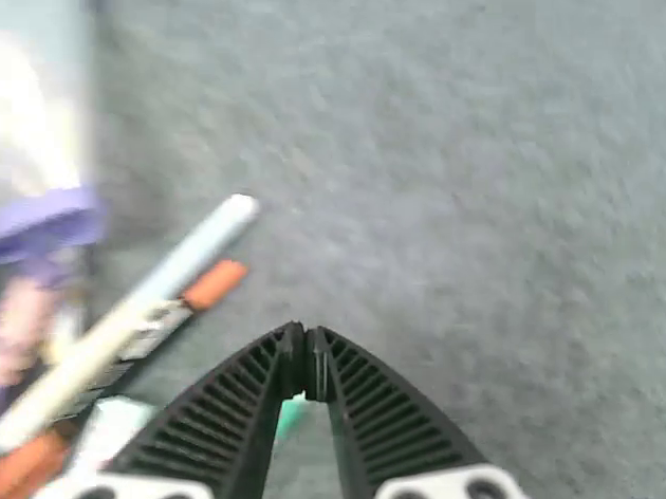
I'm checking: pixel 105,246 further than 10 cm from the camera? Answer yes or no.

yes

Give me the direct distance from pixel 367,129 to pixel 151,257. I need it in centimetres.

13.3

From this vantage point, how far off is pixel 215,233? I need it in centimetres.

22.1

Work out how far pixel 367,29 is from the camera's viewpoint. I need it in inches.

11.8

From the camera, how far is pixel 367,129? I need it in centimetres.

26.8

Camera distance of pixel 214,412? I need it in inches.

3.6

